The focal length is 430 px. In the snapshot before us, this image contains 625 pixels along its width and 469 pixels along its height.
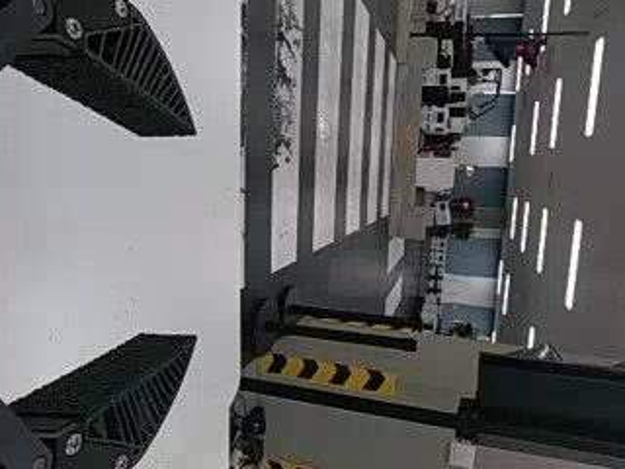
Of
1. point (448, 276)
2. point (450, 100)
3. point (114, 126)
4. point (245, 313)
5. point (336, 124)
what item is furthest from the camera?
point (448, 276)

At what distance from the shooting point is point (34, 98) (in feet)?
1.072

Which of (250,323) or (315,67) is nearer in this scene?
(250,323)

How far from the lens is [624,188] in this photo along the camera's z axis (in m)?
4.109

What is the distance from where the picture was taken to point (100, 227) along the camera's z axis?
1.289 ft

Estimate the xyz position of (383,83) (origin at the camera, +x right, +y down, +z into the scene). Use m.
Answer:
(0.907, -1.918, 5.302)

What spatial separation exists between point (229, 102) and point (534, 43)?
6.292 metres

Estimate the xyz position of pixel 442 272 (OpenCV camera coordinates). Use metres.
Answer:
(4.240, 1.243, 13.565)

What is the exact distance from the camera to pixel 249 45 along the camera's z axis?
2106 mm

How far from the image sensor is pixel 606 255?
4459 millimetres

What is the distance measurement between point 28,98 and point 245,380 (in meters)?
1.472

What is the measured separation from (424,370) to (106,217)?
227.2 centimetres

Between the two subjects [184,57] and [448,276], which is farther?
[448,276]

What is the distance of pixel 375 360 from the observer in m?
2.479

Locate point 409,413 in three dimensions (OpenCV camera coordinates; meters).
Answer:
(0.331, 0.610, 1.425)

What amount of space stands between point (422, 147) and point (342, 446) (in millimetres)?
7935

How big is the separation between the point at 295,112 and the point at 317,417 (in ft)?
6.087

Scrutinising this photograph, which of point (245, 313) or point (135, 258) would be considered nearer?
point (135, 258)

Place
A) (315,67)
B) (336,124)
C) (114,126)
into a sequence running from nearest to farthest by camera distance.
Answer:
(114,126) → (315,67) → (336,124)

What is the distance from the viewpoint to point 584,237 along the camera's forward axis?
5302 millimetres

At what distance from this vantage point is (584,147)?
5615 millimetres

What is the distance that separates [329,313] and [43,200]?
2.487 metres

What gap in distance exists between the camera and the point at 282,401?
2.468 meters
